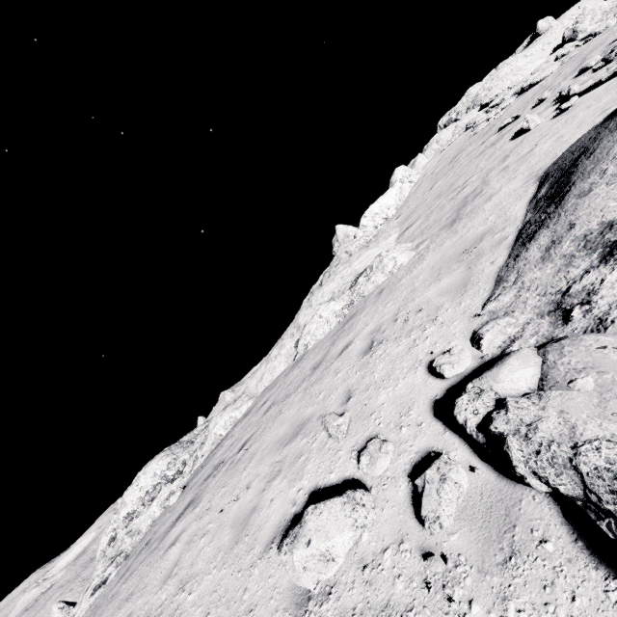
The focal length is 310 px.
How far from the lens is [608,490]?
6.48 ft

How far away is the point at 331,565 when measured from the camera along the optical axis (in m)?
3.18

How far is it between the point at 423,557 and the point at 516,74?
72.1m

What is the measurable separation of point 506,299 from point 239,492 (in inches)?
237

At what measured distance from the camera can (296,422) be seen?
6.59m

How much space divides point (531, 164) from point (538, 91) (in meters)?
13.3

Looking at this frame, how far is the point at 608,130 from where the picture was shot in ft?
17.0

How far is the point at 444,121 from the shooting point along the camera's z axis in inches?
2502

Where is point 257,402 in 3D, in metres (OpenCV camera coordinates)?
(-1.82, 3.38, 11.11)

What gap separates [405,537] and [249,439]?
19.8ft

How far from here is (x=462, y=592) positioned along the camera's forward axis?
2.46 meters

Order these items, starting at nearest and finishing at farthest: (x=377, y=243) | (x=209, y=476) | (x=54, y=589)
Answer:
1. (x=209, y=476)
2. (x=377, y=243)
3. (x=54, y=589)

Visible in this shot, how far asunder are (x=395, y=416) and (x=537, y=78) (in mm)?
24342

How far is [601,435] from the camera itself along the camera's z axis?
84.9 inches

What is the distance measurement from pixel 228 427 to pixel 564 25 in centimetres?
8965

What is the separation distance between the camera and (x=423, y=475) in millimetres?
3201

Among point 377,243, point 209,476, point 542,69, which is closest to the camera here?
point 209,476

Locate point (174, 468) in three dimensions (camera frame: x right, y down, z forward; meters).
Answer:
(-5.91, 7.01, 13.55)

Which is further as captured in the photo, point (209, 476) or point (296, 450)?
point (209, 476)

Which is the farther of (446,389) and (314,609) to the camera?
(446,389)

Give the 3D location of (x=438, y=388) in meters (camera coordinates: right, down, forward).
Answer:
(1.82, 1.12, 4.33)

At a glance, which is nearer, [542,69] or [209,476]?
[209,476]

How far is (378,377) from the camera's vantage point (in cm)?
555
